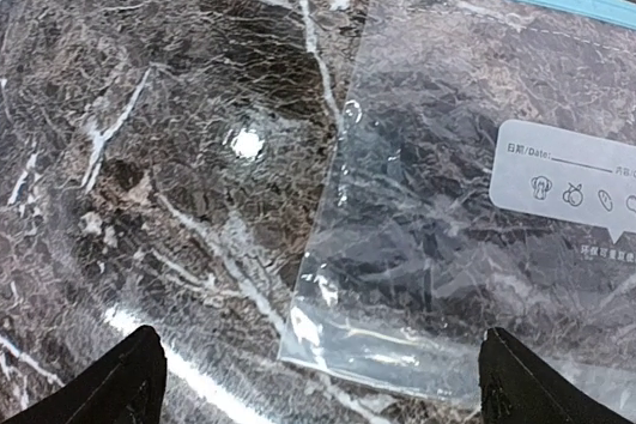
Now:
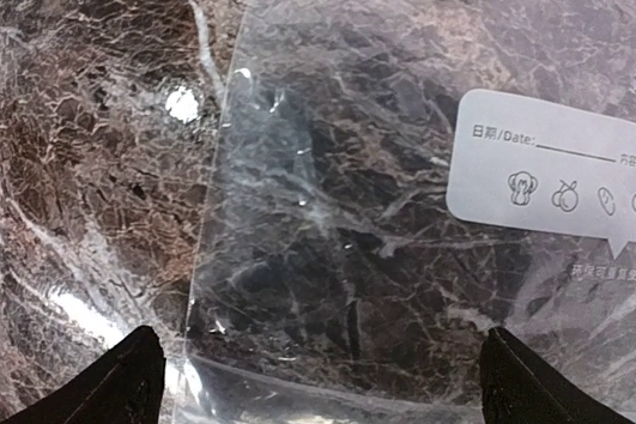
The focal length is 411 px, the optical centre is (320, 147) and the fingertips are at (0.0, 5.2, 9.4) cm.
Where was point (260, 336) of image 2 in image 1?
[360, 294]
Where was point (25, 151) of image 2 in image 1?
[176, 158]
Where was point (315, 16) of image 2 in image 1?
[405, 71]
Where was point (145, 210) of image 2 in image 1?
[280, 202]
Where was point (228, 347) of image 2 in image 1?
[335, 303]
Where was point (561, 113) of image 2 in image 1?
[572, 137]
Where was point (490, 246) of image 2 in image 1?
[524, 230]
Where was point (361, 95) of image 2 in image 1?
[437, 125]
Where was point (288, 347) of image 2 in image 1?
[380, 302]
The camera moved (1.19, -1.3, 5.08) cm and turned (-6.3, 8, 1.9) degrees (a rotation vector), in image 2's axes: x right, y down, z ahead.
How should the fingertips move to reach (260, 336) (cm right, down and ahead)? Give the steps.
Match in image 1: (360, 294)
Lens distortion: too large to triangulate
Estimated depth ≈ 10.3 cm
Right of the camera ≈ -1.6 cm
Down from the camera ≈ 5.2 cm
Offset = (right, down, depth) - fingertips = (-1.6, 5.2, 10.3) - (0.0, 5.2, 9.4) = (-1.6, 0.0, 0.9) cm
If I closed now, would that point be between the fingertips? maybe
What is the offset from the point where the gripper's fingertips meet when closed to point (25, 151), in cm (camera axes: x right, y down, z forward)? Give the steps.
Match in image 1: (176, 158)
Lens distortion: too large to triangulate
Estimated depth ≈ 11.6 cm
Right of the camera ≈ -10.1 cm
Down from the camera ≈ 0.2 cm
Offset = (right, down, depth) - fingertips = (-10.1, 0.2, 11.6) - (0.0, 5.2, 9.4) = (-10.1, -5.0, 2.2) cm
If I closed now, would that point be between the fingertips? no
